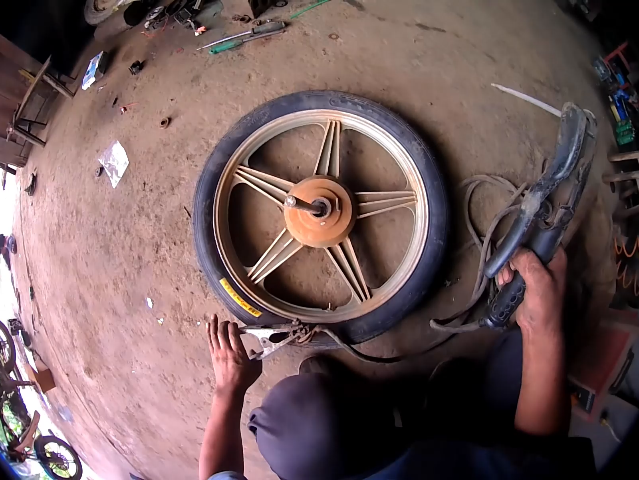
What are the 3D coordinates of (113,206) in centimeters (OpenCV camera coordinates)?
(-68.2, -10.8, 59.8)

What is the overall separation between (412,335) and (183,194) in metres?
0.71

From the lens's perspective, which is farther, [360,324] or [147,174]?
[147,174]

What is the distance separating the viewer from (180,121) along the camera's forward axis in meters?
0.59

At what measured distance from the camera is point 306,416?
181mm

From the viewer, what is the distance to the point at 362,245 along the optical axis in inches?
22.11

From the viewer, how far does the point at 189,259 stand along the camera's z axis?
578mm

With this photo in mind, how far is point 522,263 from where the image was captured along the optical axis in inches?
7.44

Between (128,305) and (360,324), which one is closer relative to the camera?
(360,324)

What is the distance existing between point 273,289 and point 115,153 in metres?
0.71

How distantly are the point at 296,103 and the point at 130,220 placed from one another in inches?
23.47

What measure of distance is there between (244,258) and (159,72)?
0.79m

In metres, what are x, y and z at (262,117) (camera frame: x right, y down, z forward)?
(-0.130, -0.282, 0.508)

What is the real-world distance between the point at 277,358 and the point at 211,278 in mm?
263

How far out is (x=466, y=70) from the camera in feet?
1.84

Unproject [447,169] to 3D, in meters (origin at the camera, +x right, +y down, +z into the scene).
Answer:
(0.338, -0.182, 0.563)

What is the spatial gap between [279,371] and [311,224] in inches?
15.45

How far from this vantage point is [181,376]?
0.58 meters

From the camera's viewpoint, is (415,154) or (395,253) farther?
(395,253)

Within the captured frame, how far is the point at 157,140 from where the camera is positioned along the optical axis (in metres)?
0.59

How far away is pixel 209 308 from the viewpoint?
0.57 m
